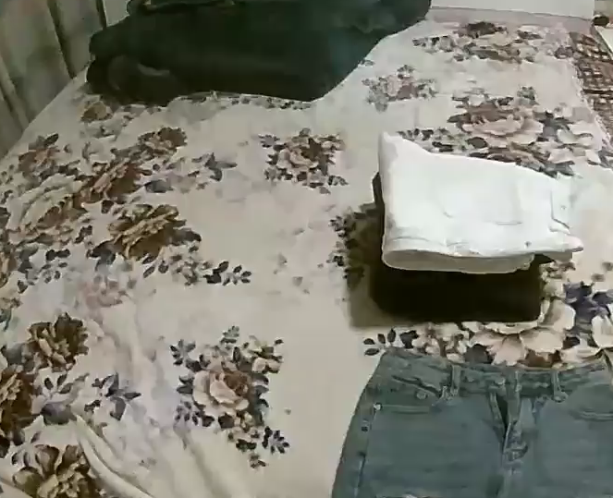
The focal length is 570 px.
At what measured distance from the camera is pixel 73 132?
149.7 centimetres

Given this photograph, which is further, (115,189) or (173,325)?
(115,189)

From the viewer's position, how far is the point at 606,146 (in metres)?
1.189

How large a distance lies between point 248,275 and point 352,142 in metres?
0.448

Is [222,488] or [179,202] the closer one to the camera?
[222,488]

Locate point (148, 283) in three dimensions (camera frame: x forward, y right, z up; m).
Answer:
(1.035, -0.299, -0.056)

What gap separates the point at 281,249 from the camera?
41.41 inches

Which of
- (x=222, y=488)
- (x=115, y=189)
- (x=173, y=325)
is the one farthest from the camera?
(x=115, y=189)

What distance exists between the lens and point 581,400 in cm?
73.1

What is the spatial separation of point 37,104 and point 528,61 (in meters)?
1.631

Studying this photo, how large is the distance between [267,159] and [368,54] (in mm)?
581

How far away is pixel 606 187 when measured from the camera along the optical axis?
107.5cm

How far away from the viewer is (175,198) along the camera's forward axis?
3.960 feet

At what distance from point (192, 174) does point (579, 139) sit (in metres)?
0.898

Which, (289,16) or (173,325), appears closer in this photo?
(173,325)

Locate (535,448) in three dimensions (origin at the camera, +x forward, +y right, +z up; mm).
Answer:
(697, 316, -272)

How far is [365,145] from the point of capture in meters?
1.268

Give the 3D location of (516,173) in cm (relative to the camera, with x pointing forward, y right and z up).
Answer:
(88.7, 34.1, 13.5)

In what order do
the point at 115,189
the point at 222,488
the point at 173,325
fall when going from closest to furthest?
the point at 222,488 < the point at 173,325 < the point at 115,189

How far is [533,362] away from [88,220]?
3.139 feet

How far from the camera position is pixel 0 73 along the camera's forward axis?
1599mm

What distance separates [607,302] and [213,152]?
3.006 ft

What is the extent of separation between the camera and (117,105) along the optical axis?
5.127ft
